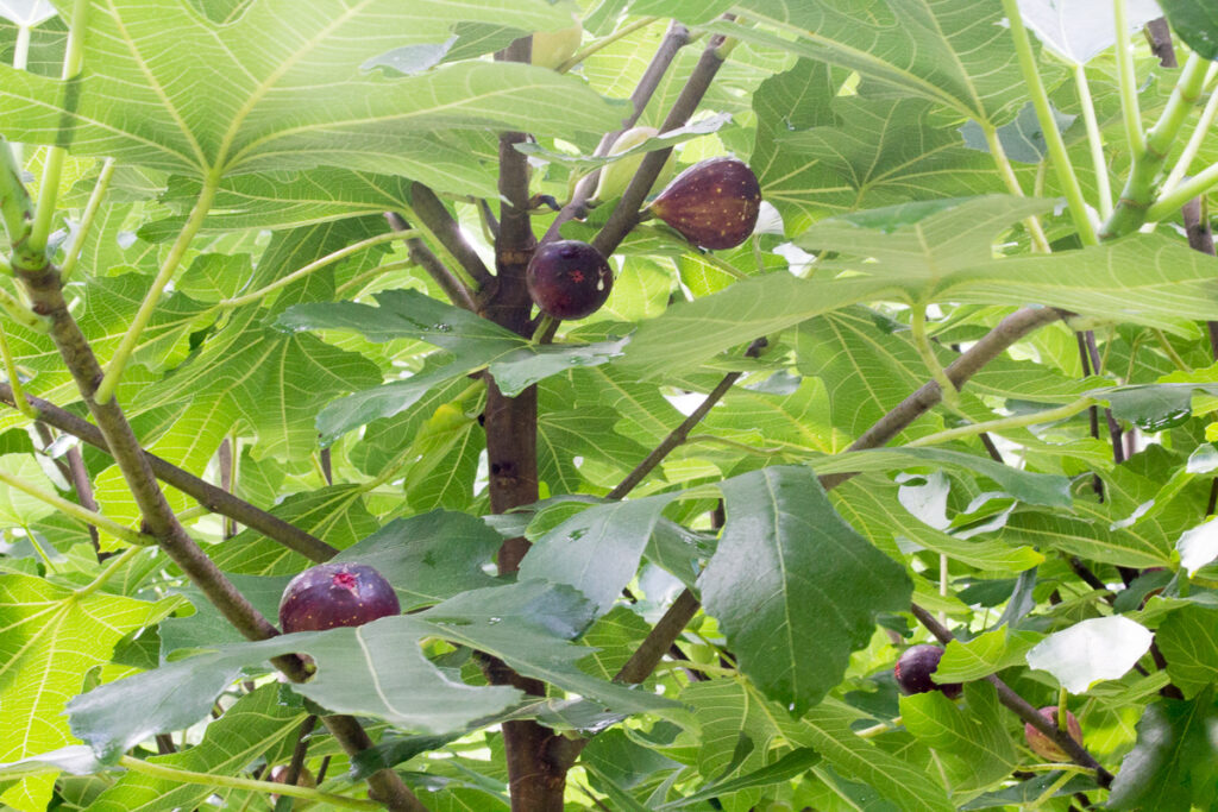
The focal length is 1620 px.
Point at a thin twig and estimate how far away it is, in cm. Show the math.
Location: (658, 157)
Endpoints: (602, 255), (721, 38)
Size in the image = sqrt((721 - 602)**2 + (255 - 38)**2) = 247 px
True size ~ 11.8 cm
Depth = focal length * true size / size in the image = 1620 * 11.8 / 247 = 77.4 cm
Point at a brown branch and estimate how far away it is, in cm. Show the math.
Location: (955, 376)
Endpoints: (821, 480), (1050, 308)
Size in the image = sqrt((1050 - 821)**2 + (480 - 308)**2) = 286 px
True size ~ 12.5 cm
Depth = focal length * true size / size in the image = 1620 * 12.5 / 286 = 70.8 cm
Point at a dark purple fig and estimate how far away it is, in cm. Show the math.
Location: (336, 598)
Endpoints: (280, 606), (393, 590)
Size in the image = sqrt((393 - 280)**2 + (606 - 590)**2) = 114 px
True size ~ 4.4 cm
Depth = focal length * true size / size in the image = 1620 * 4.4 / 114 = 62.5 cm
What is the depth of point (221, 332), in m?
0.867
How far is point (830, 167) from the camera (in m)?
0.823
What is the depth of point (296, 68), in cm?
60.1
